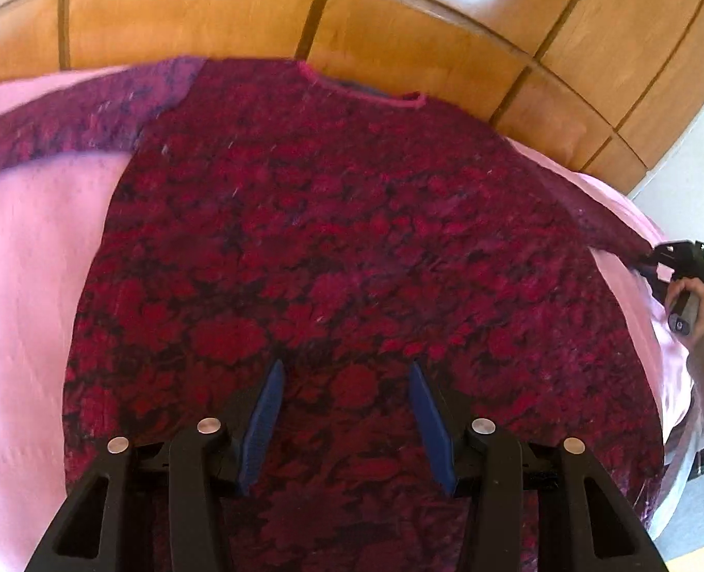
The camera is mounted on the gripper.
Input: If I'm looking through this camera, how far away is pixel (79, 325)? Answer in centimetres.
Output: Looks like 9.2 cm.
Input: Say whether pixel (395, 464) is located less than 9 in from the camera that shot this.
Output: Yes
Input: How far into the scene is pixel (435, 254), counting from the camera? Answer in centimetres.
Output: 16.8 cm.
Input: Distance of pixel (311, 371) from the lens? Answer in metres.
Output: Maybe 0.114 m.
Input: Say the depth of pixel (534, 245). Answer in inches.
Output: The depth is 8.1 in.
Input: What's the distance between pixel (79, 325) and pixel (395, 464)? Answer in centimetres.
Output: Straight line: 13.5 cm.
